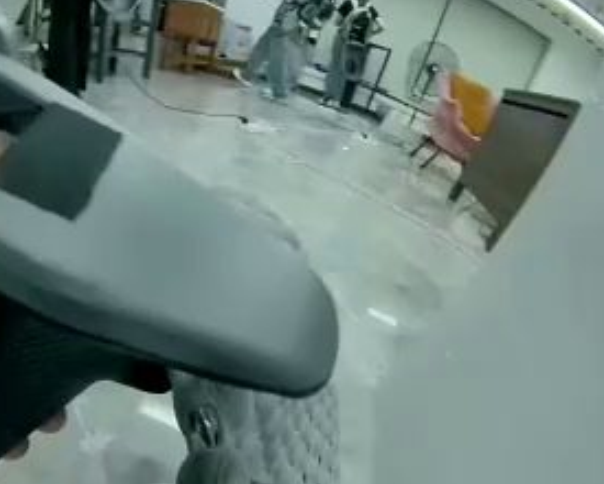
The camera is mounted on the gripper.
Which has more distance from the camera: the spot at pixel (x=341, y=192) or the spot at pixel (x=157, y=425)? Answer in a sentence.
The spot at pixel (x=341, y=192) is the farther one.
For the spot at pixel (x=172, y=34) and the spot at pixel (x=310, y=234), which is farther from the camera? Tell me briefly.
The spot at pixel (x=172, y=34), I'd say.
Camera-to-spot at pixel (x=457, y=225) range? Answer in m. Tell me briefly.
1.74 m, roughly.
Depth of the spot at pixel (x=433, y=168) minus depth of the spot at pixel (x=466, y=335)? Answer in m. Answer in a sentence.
I'd say 2.85 m.
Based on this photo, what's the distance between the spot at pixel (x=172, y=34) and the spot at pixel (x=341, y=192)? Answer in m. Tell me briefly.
Close to 2.98 m.
